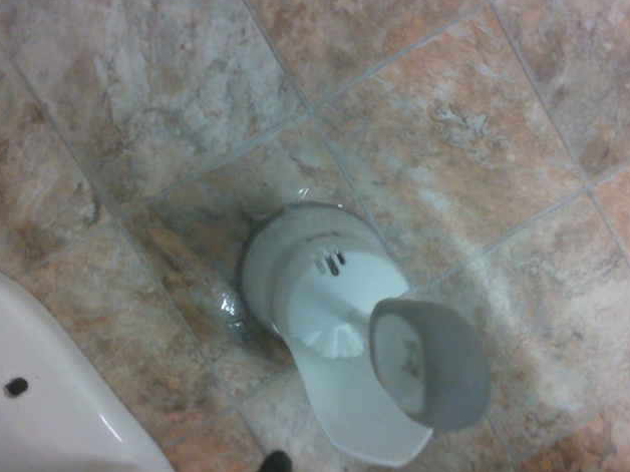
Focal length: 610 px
What's the depth of the spot at pixel 607,295 in this frame? Reply in plain English.
=> It's 60.8 cm away.
is the holder at 314,287 more distant from the lens than the spot at pixel 511,363
Reply YES or NO.
=> NO
Camera-to-spot at pixel 62,68 range? Reply in plain English.
=> About 52.7 cm from the camera.
How far into the scene is the spot at pixel 133,192, counting from the camera? Reply in plain English.
=> It's roughly 54.3 cm from the lens.
Give me the range from the camera to the spot at pixel 396,43. Reply in plain English.
=> It's about 56.1 cm away.
